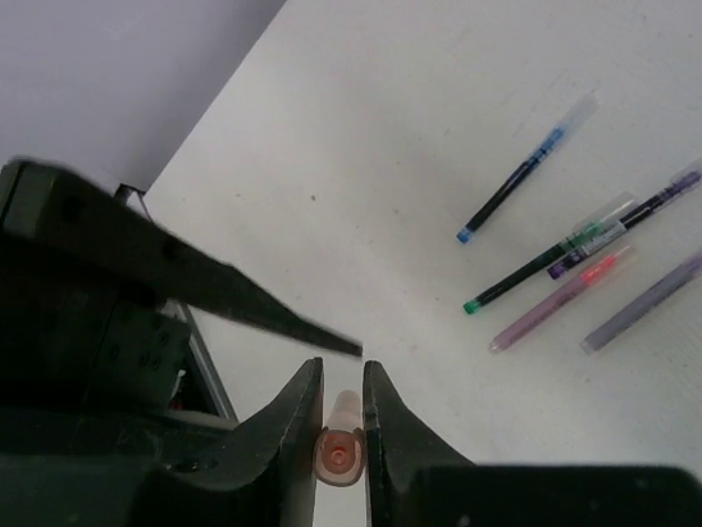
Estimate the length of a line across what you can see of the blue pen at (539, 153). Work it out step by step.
True size ≈ 14.5 cm
Edges: (457, 238), (594, 98)
Size in the image = √((594 - 457)² + (238 - 98)²) = 196 px
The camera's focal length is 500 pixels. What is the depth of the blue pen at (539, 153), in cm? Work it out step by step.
Depth = focal length × true size / size in the image = 500 × 14.5 / 196 = 37.0 cm
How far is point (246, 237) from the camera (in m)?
0.57
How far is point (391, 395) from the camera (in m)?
0.11
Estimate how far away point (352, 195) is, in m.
0.49
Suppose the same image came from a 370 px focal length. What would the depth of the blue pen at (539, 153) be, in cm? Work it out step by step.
Depth = focal length × true size / size in the image = 370 × 14.5 / 196 = 27.4 cm
